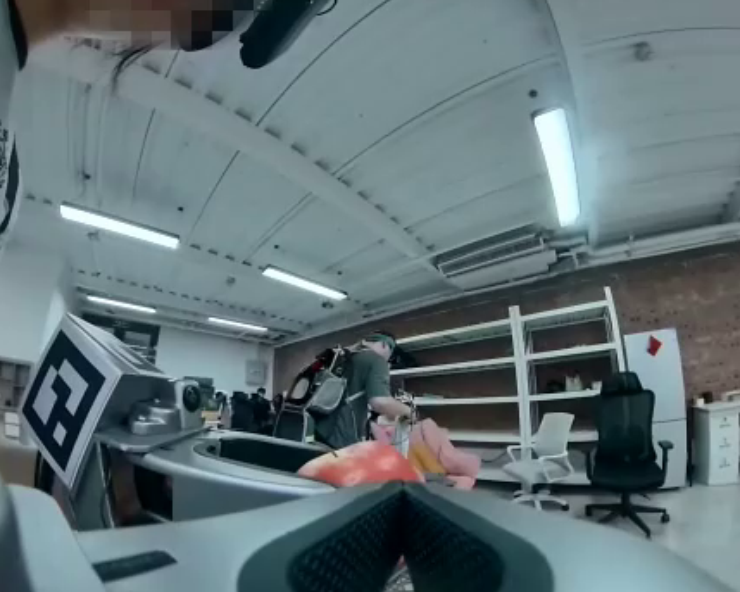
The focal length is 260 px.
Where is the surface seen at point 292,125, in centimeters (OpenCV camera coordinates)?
(-47.2, -101.9, 147.0)

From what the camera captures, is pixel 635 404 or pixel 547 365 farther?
pixel 547 365

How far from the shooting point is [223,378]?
430.9 cm

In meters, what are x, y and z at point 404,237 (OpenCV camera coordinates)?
(0.303, -0.534, 2.367)

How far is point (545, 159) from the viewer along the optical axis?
126.3cm

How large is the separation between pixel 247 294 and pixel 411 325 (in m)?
2.377

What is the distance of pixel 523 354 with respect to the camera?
6.505 ft

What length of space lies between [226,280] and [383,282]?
2.014m

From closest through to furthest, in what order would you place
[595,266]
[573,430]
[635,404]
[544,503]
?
[635,404]
[544,503]
[573,430]
[595,266]

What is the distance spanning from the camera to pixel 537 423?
77.32 inches

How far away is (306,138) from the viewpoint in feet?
5.129

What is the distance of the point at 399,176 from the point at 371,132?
0.405m

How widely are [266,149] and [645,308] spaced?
326.5 centimetres

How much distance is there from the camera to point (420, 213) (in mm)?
2180

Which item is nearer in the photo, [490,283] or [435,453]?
[435,453]

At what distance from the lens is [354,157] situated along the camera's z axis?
1701 mm

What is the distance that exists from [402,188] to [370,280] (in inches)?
54.96

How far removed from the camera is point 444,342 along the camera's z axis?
9.292 ft

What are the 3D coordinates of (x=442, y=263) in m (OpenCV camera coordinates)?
(0.732, -0.349, 2.636)

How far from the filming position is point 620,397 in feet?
3.859

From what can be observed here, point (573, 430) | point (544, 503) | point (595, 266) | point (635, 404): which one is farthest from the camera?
point (595, 266)

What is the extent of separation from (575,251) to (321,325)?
155.03 inches

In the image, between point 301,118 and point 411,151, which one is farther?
point 411,151
